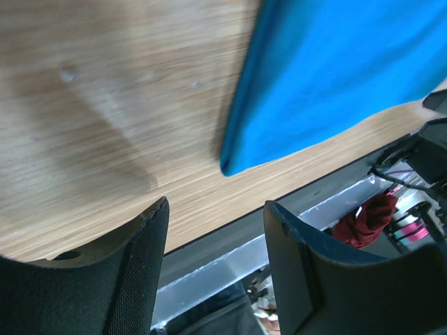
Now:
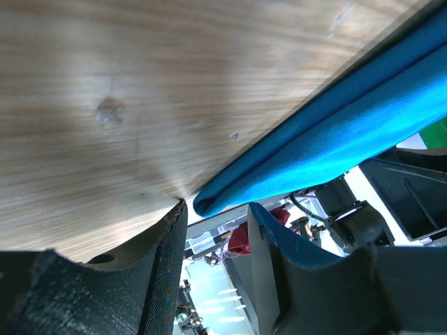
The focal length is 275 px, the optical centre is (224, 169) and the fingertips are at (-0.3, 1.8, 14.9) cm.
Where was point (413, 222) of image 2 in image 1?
out of view
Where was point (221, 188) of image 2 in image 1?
[229, 148]
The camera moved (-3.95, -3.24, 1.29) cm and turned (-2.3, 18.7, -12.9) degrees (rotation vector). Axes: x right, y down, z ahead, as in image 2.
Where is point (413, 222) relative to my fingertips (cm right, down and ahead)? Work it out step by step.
Same point in image 1: out of view, so can't triangulate
Estimated depth ≈ 23.8 cm
Right of the camera ≈ 16.6 cm
Down from the camera ≈ 4.7 cm
Offset = (right, down, depth) − fingertips = (16.6, 4.7, 23.8) − (-0.3, 1.8, 14.9) = (16.9, 2.9, 8.9) cm
Would the fingertips close on that exact spot? no
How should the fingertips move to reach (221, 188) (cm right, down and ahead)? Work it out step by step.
Same point in image 1: (229, 148)
Lens distortion: small
Without the rotation = (229, 148) rotated by (2.3, -18.7, 12.9) degrees = (143, 127)
Parallax in x = 143 − 221 = -78 px
Pixels from centre = 143 − 224 = -81 px
Depth = (focal length × move right − pixels from centre × move ahead) ÷ parallax = (275 × (-3.95) − (-81) × 1.29) ÷ (-78) = (-1086.25 − (-104.49)) ÷ (-78) = -981.76 ÷ (-78) = 12.6 cm
Right of the camera = (x − centre x) × depth ÷ focal length = (221 − 224) × 12.6 ÷ 275 = -0.1 cm
Down from the camera = (y − centre y) × depth ÷ focal length = (188 − 169) × 12.6 ÷ 275 = 0.9 cm
Offset = (right, down, depth) − fingertips = (-0.1, 0.9, 12.6) − (-0.3, 1.8, 14.9) = (0.2, -0.9, -2.3) cm
Would the fingertips close on that exact spot? no
